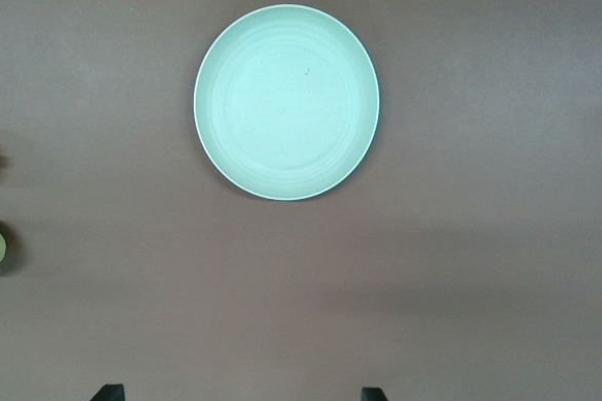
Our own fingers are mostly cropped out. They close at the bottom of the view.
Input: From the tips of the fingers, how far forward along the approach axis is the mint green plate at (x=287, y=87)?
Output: 36.3 cm from the fingertips.
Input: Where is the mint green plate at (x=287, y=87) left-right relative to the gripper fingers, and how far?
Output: About 3.2 cm to the right.
